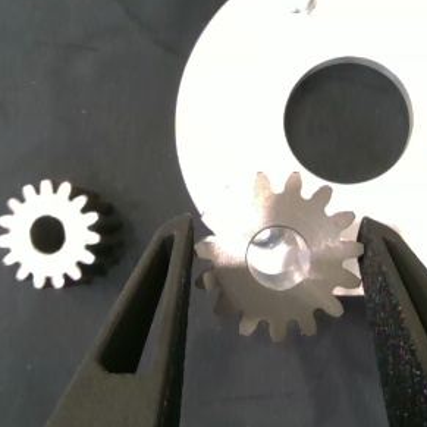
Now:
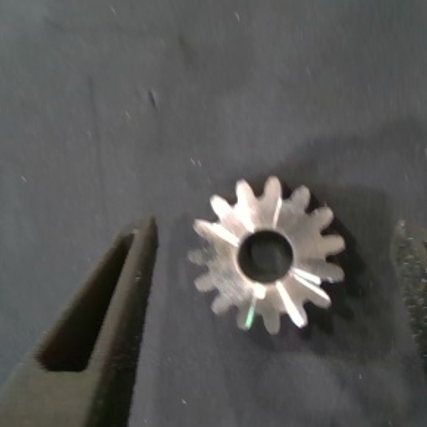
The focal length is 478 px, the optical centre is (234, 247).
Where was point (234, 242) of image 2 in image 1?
[26, 228]
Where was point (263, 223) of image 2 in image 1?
[43, 211]
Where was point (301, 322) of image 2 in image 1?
[77, 276]
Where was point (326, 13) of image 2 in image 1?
[91, 73]
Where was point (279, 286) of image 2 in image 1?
[59, 254]
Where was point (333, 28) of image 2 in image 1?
[97, 82]
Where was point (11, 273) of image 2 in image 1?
out of view
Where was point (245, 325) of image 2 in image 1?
[40, 285]
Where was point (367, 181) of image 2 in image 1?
[134, 180]
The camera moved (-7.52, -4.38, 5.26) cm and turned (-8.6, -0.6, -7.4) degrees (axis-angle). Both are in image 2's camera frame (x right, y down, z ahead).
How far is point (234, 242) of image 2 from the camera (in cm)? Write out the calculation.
Same point in image 1: (26, 228)
Lens distortion: small
With the camera's turn undone = (26, 228) rotated by (8.6, 0.6, 7.4) degrees = (36, 129)
Shift in x = 36 − 234 = -198 px
Pixels from centre = 36 − 234 = -198 px
Depth = (focal length × move right − pixels from centre × move ahead) / shift = (478 × (-7.52) − (-198) × 5.26) / (-198) = (-3594.56 − (-1041.48)) / (-198) = -2553.08 / (-198) = 12.9 cm
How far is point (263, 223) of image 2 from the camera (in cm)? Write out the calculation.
Same point in image 1: (43, 211)
Lens distortion: small
With the camera's turn undone = (43, 211) rotated by (8.6, 0.6, 7.4) degrees = (55, 113)
Shift in x = 55 − 263 = -208 px
Pixels from centre = 55 − 234 = -179 px
Depth = (focal length × move right − pixels from centre × move ahead) / shift = (478 × (-7.52) − (-179) × 5.26) / (-208) = (-3594.56 − (-941.54)) / (-208) = -2653.02 / (-208) = 12.8 cm
